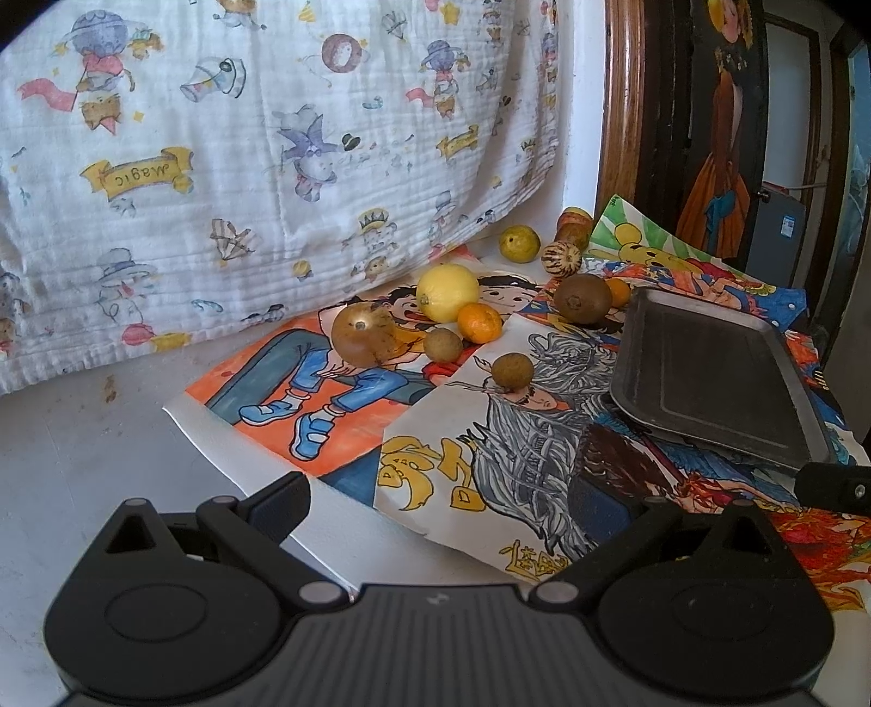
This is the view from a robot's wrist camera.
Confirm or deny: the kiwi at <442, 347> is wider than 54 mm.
no

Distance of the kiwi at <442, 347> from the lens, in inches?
12.1 in

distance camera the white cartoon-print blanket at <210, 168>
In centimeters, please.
20.3 cm

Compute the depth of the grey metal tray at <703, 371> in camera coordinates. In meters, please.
0.318 m

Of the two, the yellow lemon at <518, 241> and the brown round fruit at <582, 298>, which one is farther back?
the yellow lemon

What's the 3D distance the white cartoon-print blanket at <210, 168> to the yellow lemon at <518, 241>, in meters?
0.407 m

